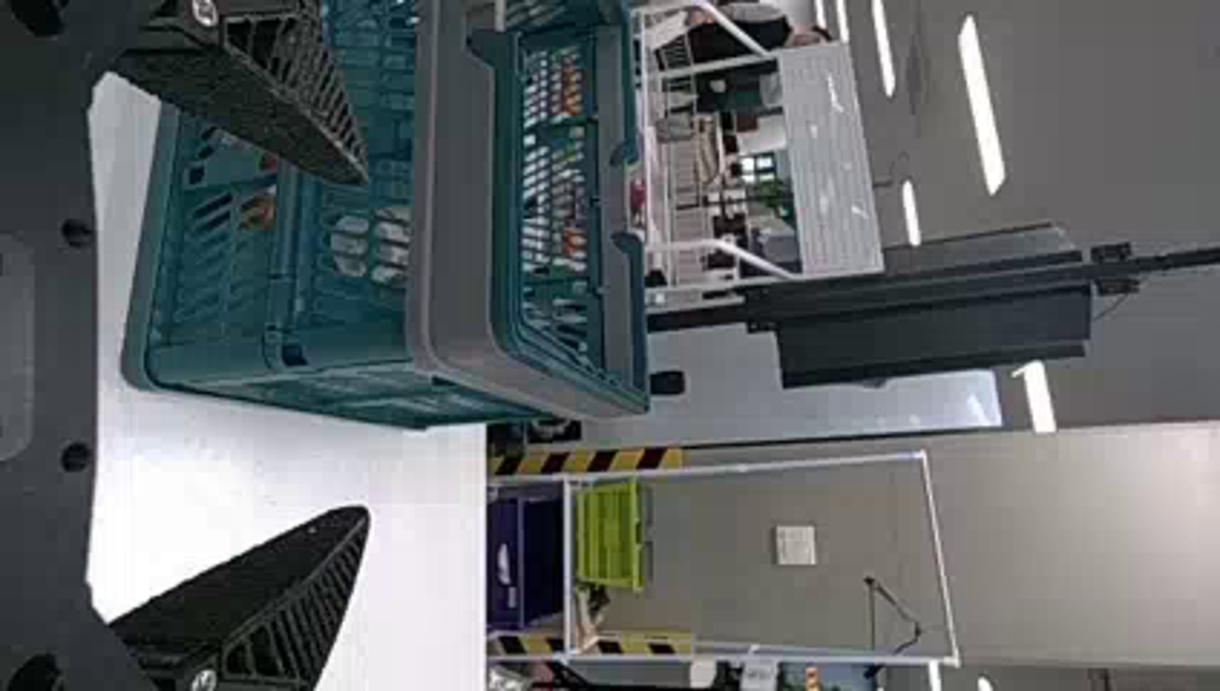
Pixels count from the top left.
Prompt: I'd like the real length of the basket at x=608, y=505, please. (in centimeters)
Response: 31 cm end to end.

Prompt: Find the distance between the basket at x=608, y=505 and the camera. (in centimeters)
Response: Somewhere near 201 cm.

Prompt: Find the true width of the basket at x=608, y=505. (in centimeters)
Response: Close to 20 cm.

